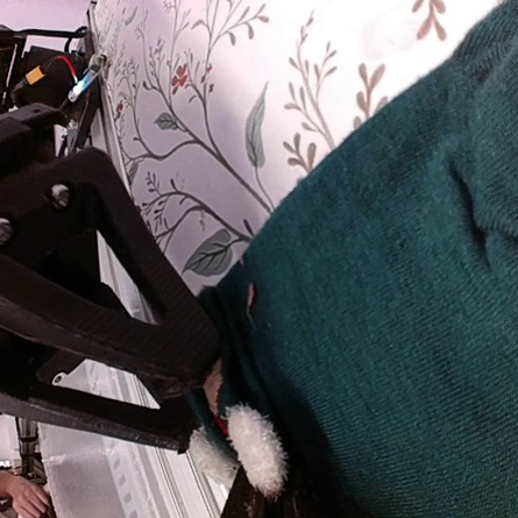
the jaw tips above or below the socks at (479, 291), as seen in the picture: Below.
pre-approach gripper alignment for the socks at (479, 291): 3 cm right; 6 cm up.
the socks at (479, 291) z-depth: 6 cm.
